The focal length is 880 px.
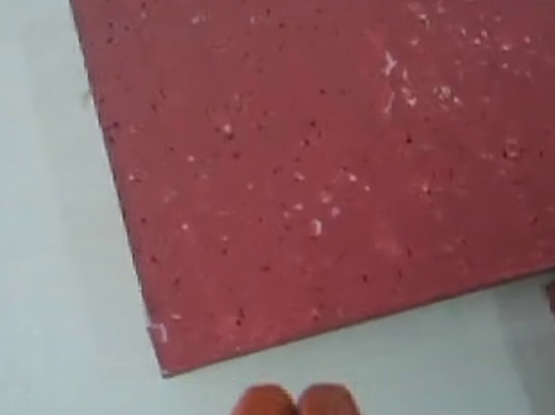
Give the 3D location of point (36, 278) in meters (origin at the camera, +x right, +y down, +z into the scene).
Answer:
(-0.076, 0.022, 0.278)

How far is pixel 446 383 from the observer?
0.925ft

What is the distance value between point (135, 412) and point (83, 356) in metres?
0.024

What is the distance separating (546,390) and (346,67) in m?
0.125

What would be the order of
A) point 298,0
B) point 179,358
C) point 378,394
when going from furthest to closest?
1. point 378,394
2. point 298,0
3. point 179,358

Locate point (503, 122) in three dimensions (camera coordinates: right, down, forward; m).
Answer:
(0.064, -0.024, 0.250)

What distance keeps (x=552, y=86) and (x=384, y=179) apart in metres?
0.057

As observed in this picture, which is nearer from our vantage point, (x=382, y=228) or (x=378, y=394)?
(x=382, y=228)

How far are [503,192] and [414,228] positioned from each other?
28 millimetres

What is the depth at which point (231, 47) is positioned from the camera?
0.248 m

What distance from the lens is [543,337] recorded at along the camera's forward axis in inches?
11.33

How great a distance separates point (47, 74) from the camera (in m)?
0.292

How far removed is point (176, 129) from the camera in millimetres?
242

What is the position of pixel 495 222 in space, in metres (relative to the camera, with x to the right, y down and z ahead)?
(0.060, 0.004, 0.243)

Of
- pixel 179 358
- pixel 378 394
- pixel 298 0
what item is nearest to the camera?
pixel 179 358

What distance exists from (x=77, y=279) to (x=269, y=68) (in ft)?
0.302

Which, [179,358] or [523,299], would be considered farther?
[523,299]

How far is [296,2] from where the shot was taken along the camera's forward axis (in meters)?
0.252

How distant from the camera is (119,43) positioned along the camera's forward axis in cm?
24.5

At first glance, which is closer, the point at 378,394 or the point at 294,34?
the point at 294,34

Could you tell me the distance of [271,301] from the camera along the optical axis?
0.234 m

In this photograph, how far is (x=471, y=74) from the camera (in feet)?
0.827

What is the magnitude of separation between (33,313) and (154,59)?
3.55 inches
